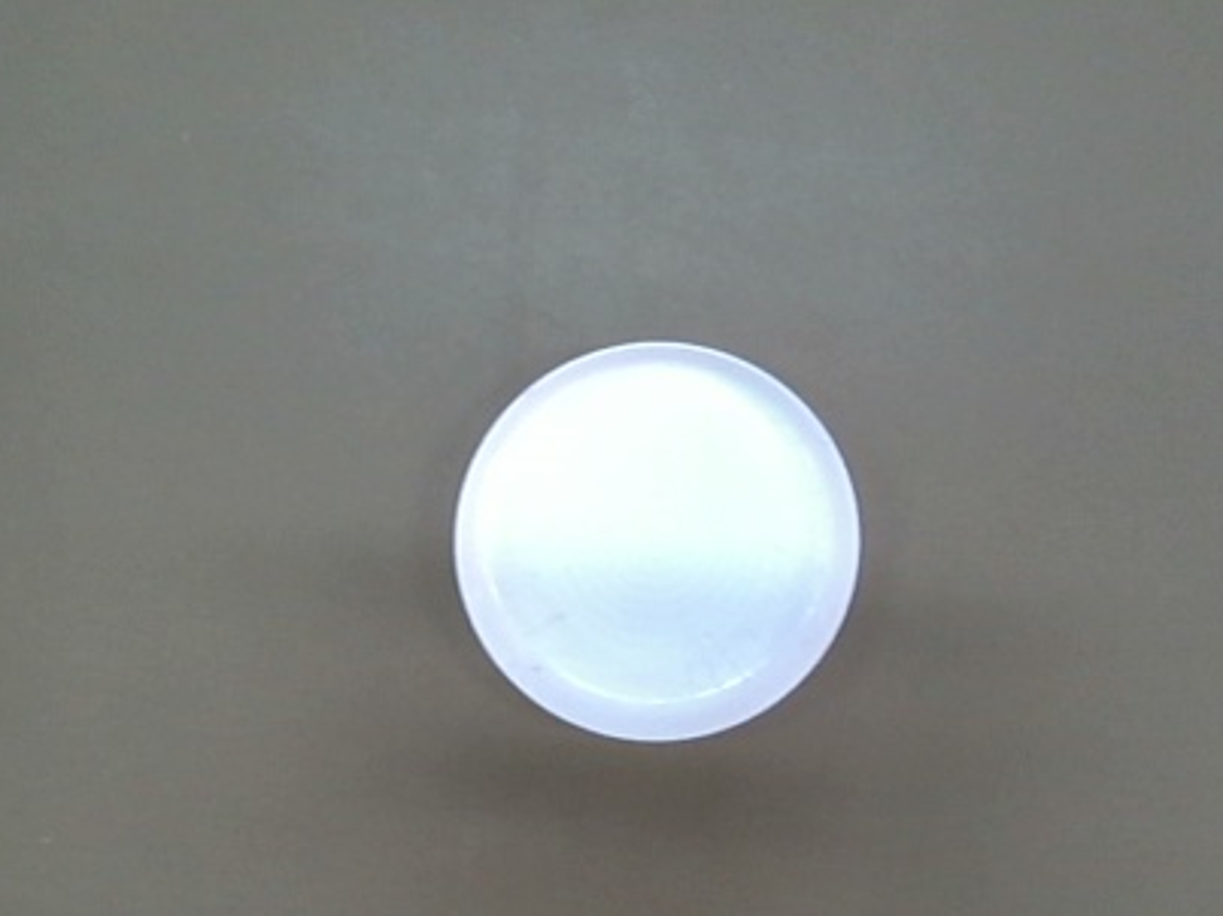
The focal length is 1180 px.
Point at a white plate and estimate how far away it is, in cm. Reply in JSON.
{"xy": [657, 541], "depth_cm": 55.3}
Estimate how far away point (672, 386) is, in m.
0.534
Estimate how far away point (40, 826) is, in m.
0.595
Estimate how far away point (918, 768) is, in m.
0.578
